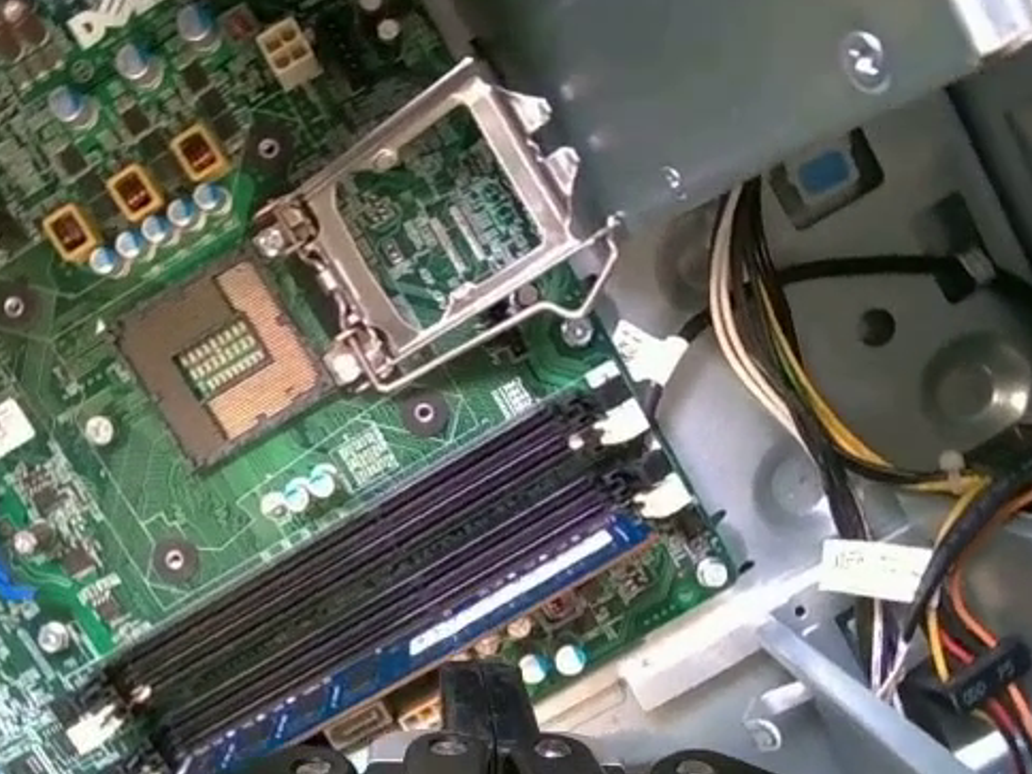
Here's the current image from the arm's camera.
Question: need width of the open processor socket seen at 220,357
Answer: Just about 3.9 cm.

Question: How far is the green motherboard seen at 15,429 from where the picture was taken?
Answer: 21.3 cm.

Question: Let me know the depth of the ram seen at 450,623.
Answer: The depth is 19.9 cm.

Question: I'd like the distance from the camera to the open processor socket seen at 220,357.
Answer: 21.0 cm.

